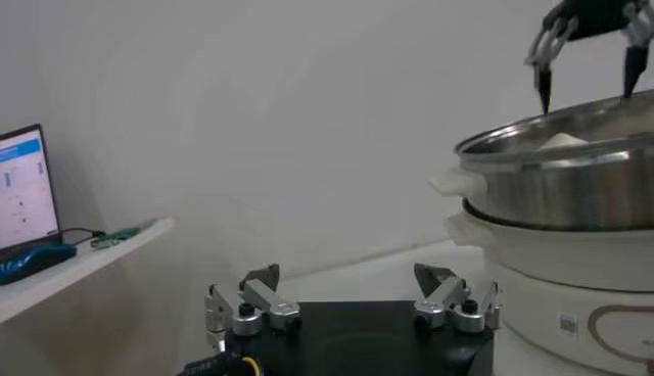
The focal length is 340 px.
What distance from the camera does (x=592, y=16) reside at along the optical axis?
36.3 centimetres

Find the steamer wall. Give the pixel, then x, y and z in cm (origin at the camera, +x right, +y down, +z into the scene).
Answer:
(552, 188), at (18.6, -0.2, 27.9)

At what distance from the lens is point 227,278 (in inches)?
29.63

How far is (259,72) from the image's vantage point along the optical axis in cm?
66.8

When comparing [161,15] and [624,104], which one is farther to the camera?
[161,15]

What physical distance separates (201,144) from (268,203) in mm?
186

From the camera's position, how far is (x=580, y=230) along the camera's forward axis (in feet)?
0.895

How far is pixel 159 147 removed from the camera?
71.1cm

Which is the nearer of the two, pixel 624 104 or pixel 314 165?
pixel 624 104

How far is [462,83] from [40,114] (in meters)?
0.886

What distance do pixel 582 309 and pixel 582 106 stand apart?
303 mm

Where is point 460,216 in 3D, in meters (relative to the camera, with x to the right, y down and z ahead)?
(0.159, 0.030, 0.410)

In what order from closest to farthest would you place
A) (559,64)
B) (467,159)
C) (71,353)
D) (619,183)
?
(619,183)
(467,159)
(559,64)
(71,353)

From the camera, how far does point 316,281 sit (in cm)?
68.3

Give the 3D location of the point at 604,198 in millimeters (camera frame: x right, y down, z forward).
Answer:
(212, 6, 257)

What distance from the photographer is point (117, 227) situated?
2.460 feet

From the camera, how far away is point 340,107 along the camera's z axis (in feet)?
2.197

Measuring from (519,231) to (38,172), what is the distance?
0.848m
